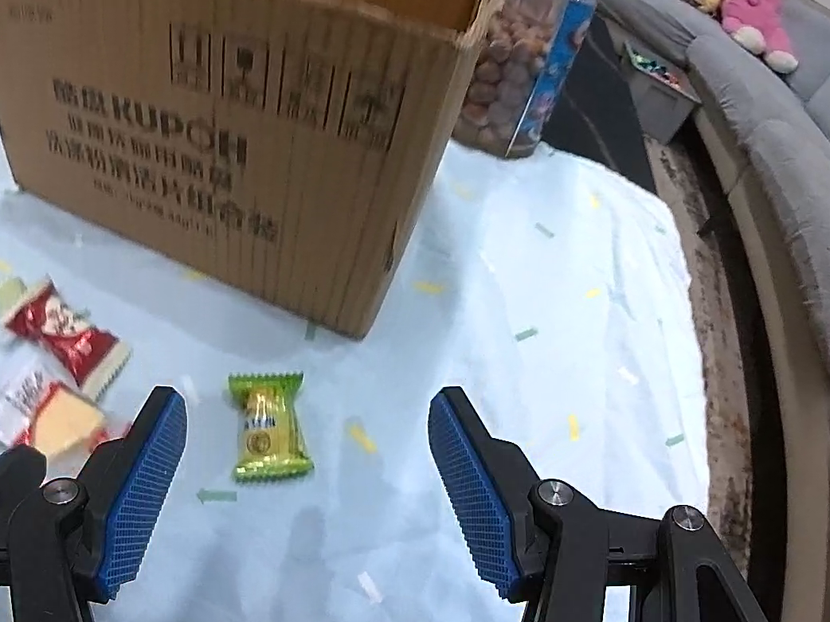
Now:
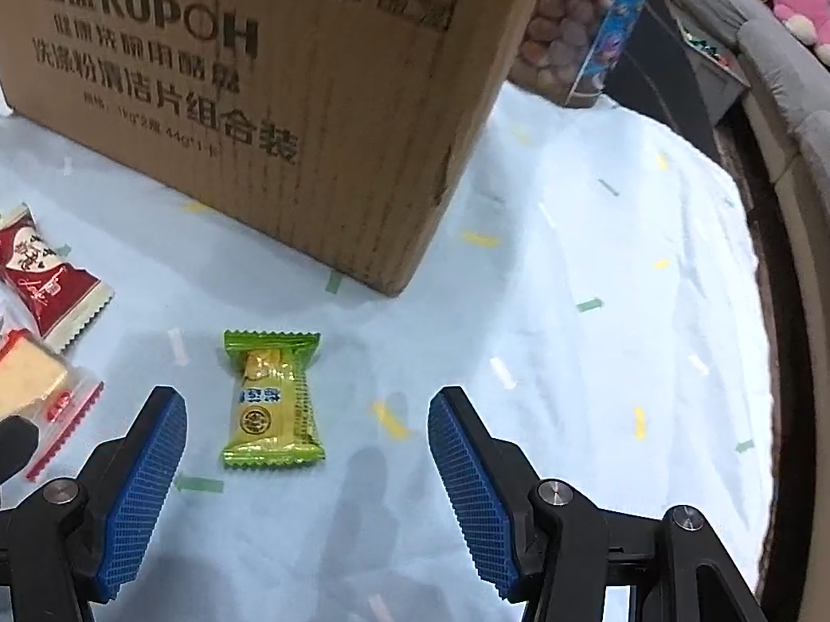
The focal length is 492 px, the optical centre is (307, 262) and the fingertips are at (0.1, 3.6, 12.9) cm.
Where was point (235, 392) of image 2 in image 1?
[240, 422]
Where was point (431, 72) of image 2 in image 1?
[377, 181]
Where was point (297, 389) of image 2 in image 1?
[289, 416]
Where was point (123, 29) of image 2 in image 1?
[133, 134]
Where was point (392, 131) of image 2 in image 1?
[350, 221]
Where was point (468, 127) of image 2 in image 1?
[406, 218]
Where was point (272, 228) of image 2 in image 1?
[258, 291]
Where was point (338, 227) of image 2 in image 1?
[312, 289]
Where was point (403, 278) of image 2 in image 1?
[365, 326]
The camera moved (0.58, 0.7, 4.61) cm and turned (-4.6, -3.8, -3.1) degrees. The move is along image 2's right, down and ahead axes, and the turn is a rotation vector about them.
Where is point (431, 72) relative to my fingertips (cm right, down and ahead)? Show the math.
In image 1: (377, 181)
Lens distortion: too large to triangulate
Depth ≈ 10.9 cm
Right of the camera ≈ 3.0 cm
Down from the camera ≈ -4.5 cm
Offset = (right, down, depth) - fingertips = (3.0, -4.5, 10.9) - (0.1, 3.6, 12.9) = (2.9, -8.1, -2.0) cm
Between the fingers? no
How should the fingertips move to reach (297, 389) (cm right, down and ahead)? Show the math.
In image 1: (289, 416)
Lens distortion: too large to triangulate
Depth ≈ 15.0 cm
Right of the camera = (x - centre x) · depth / focal length = (297 - 307) · 15.0 / 492 = -0.3 cm
Down from the camera = (y - centre y) · depth / focal length = (389 - 262) · 15.0 / 492 = 3.9 cm
Offset = (right, down, depth) - fingertips = (-0.3, 3.9, 15.0) - (0.1, 3.6, 12.9) = (-0.4, 0.3, 2.1) cm
Between the fingers? no
